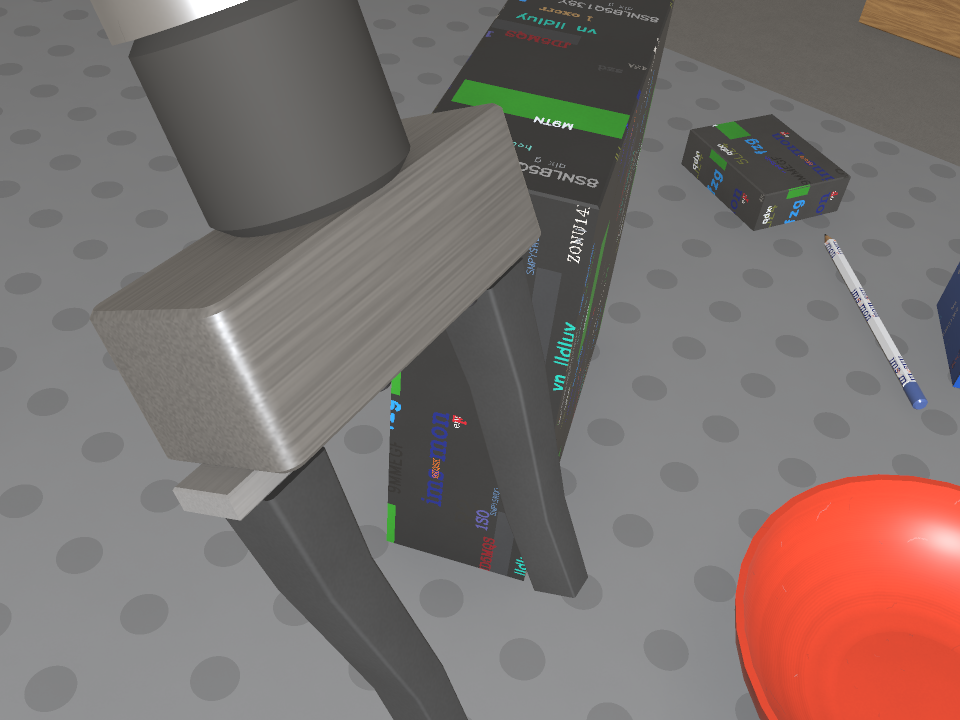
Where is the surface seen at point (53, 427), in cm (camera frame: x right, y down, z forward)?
(-19.7, 3.1, 45.0)

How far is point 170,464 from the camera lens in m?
0.440

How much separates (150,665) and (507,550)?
14.5cm

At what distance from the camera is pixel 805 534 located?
407 millimetres

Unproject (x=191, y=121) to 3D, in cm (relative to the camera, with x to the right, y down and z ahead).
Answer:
(-5.2, -4.3, 17.6)

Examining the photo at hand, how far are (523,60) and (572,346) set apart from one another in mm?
104

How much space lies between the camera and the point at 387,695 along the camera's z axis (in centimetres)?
22.8

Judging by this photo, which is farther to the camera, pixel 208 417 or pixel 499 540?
pixel 499 540

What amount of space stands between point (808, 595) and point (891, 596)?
40mm

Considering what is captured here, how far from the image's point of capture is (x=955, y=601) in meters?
0.411

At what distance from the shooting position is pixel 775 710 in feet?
1.177

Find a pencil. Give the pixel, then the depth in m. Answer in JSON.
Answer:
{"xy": [876, 326], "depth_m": 0.544}

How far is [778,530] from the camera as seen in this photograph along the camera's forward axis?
395mm

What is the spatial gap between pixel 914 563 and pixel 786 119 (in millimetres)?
407

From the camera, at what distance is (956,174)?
26.98 inches

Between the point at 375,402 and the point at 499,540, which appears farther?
the point at 375,402

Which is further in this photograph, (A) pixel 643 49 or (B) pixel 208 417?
(A) pixel 643 49

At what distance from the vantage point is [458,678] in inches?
14.81
